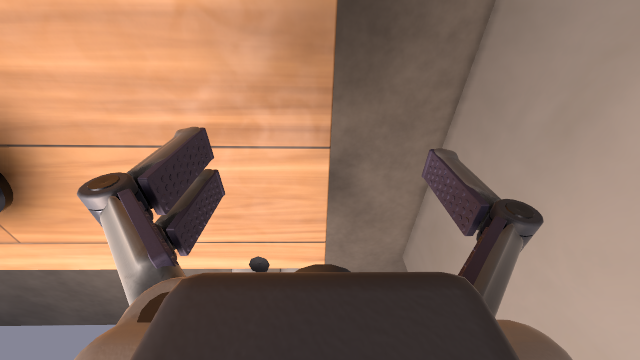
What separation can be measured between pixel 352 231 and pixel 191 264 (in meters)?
1.19

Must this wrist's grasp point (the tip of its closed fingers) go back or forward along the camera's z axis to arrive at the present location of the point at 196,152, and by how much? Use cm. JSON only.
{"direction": "back", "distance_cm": 2.1}

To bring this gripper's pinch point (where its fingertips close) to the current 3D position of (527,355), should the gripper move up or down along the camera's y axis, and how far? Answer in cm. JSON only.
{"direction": "down", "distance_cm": 3.7}

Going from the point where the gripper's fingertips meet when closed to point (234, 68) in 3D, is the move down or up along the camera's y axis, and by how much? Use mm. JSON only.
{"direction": "up", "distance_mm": 78}

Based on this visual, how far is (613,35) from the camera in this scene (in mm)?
470

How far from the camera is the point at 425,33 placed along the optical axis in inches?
32.69

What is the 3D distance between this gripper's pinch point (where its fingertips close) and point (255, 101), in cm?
10.2

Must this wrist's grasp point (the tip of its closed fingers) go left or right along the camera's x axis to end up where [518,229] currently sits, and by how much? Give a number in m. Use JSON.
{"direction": "right", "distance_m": 0.070}

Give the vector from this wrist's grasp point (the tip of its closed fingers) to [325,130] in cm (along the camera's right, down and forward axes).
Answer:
(0.5, -3.6, 7.9)

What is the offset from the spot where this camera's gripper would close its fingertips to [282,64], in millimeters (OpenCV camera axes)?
(-30, -81, 47)

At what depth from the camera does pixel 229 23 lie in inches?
6.42

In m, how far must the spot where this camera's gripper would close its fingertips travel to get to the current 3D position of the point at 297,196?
0.13

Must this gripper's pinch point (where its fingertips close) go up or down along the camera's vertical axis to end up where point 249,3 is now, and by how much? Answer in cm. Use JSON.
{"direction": "up", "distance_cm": 11.1}

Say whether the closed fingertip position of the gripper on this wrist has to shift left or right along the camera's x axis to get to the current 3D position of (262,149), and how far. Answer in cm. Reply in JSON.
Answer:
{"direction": "left", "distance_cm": 5.6}

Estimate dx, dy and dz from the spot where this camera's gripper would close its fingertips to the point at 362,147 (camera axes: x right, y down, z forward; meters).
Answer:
(0.204, -0.146, 0.962)

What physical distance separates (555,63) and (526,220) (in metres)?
0.80

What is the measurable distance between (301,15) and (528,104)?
0.80 metres

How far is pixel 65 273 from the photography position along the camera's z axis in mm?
1640

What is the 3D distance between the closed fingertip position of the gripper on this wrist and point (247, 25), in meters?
0.12

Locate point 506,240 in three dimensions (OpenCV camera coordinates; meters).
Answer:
(0.061, 0.020, 0.074)
